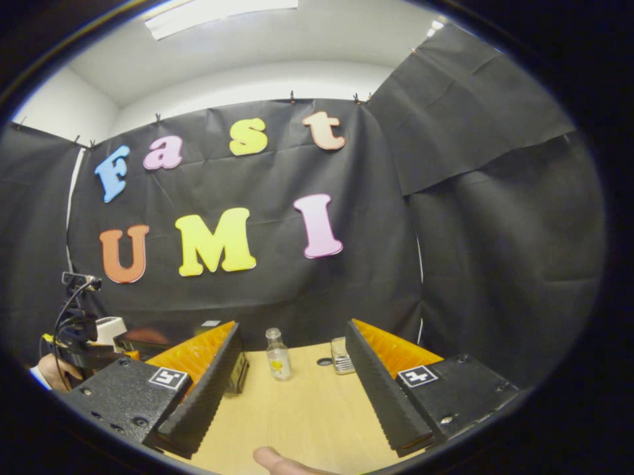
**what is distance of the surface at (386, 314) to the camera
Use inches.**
35.0

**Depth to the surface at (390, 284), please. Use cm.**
90.4

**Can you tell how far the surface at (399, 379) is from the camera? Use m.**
0.067

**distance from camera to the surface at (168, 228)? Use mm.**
765

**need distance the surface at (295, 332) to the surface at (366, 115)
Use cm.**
133.1

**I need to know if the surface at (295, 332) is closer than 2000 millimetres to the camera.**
Yes

